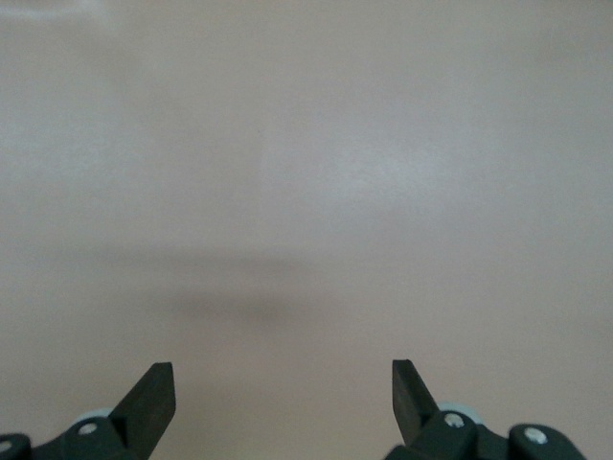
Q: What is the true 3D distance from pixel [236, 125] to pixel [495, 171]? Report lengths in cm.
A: Around 43.7 centimeters.
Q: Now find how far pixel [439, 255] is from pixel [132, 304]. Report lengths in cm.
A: Around 53.7 centimeters.
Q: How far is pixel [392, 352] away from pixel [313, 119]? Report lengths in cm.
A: Around 41.6 centimeters.
